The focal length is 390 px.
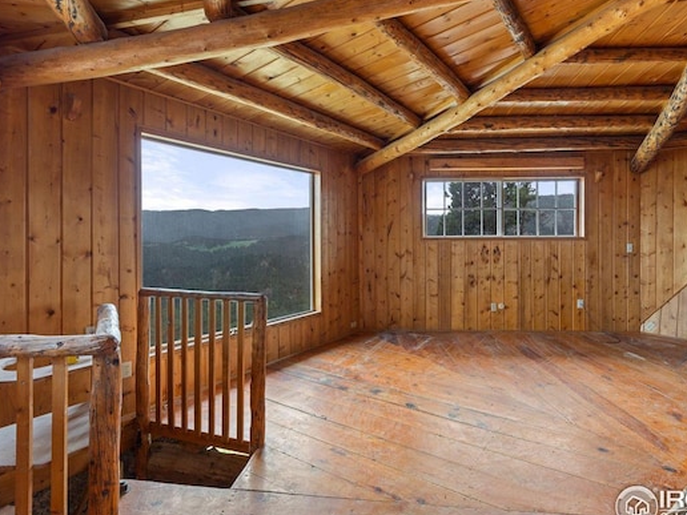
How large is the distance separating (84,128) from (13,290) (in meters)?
1.11

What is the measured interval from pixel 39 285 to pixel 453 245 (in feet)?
14.0

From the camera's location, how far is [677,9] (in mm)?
2562

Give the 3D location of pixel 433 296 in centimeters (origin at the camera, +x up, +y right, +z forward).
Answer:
(-52, 121, 515)

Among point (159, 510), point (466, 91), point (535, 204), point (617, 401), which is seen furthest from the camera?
point (535, 204)

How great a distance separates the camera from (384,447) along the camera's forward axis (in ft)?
7.29

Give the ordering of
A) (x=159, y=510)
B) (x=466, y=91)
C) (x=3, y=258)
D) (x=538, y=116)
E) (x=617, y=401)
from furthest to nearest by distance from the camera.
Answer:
(x=538, y=116) → (x=466, y=91) → (x=617, y=401) → (x=3, y=258) → (x=159, y=510)

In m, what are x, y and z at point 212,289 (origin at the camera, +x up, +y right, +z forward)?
(-0.31, -1.26, 3.78)

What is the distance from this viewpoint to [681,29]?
2.80 metres

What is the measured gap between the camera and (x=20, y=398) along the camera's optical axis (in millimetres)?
1163

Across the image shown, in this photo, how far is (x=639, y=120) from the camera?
4.17 meters

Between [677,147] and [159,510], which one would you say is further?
[677,147]

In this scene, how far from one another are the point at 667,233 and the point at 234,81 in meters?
5.13

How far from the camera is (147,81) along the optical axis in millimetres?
2841

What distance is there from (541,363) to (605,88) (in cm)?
265

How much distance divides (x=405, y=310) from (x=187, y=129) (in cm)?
338

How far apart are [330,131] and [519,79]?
5.64ft

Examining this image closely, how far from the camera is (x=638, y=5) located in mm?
2218

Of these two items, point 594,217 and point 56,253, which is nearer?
point 56,253

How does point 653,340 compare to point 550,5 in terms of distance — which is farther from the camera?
point 653,340

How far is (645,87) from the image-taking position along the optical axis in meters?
3.60

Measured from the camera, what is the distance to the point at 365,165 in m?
4.99

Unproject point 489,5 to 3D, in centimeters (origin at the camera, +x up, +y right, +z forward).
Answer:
(153, 89, 239)
